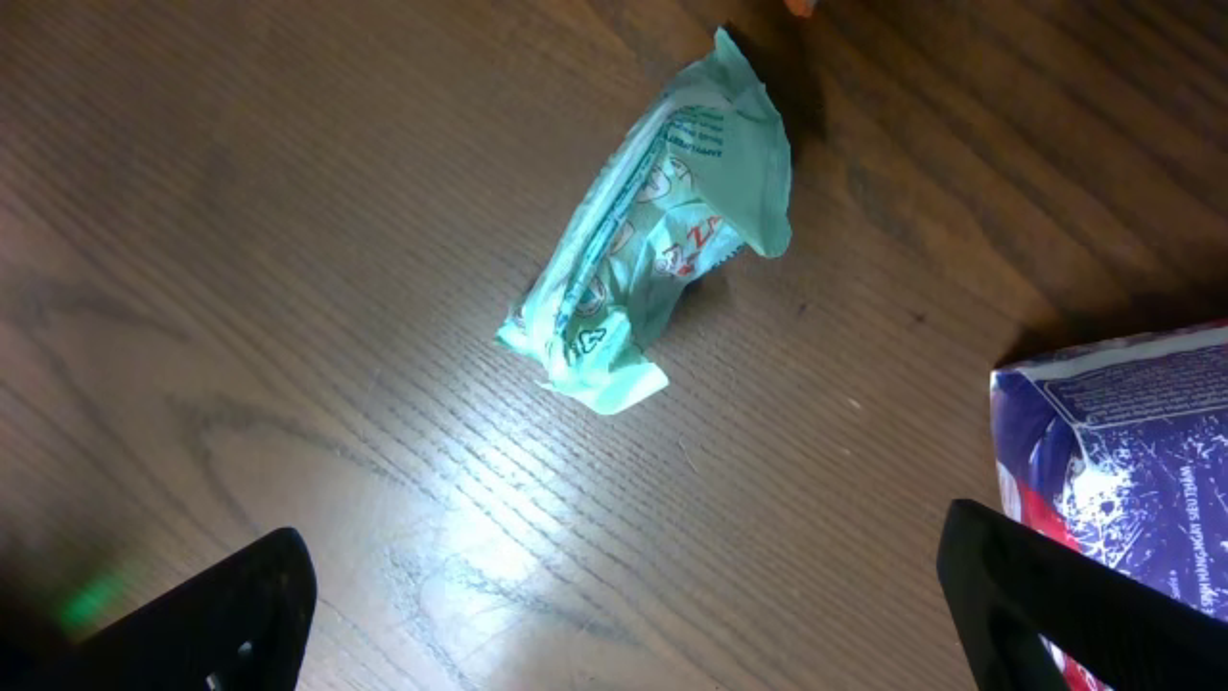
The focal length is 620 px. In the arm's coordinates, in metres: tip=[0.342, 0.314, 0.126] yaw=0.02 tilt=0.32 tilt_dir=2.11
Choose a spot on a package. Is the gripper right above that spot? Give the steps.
Package: pixel (1109, 415)
Where the gripper would land: (670, 385)
Error right in the image ≈ 0.117 m
Error up in the image ≈ 0.006 m, after correcting for the viewing angle (in raw pixels, the point is below the landing spot)
Image right, in the arm's axes = (cos(yaw), sin(yaw)) = (cos(0.02), sin(0.02)) = (1.000, 0.020)
Image up, in the arm's axes = (-sin(yaw), cos(yaw)) = (-0.020, 1.000)
Move = error right × image right + error up × image up = 0.117 × (1.000, 0.020) + 0.006 × (-0.020, 1.000) = (0.117, 0.008) m
New position = tip + move = (0.342, 0.314) + (0.117, 0.008) = (0.459, 0.322) m
Distance to move = √(0.117² + 0.008²) = 0.117 m
Lined up (within 0.02 m)? 0.117 ≥ 0.02, so no
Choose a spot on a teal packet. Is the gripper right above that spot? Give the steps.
Teal packet: pixel (710, 185)
Where the gripper would land: (670, 385)
Error right in the image ≈ 0.013 m
Error up in the image ≈ 0.065 m
Image right, in the arm's axes = (cos(yaw), sin(yaw)) = (cos(0.02), sin(0.02)) = (1.000, 0.020)
Image up, in the arm's axes = (-sin(yaw), cos(yaw)) = (-0.020, 1.000)
Move = error right × image right + error up × image up = 0.013 × (1.000, 0.020) + 0.065 × (-0.020, 1.000) = (0.012, 0.065) m
New position = tip + move = (0.342, 0.314) + (0.012, 0.065) = (0.354, 0.379) m
Distance to move = √(0.012² + 0.065²) = 0.066 m
Lined up (within 0.02 m)? 0.066 ≥ 0.02, so no
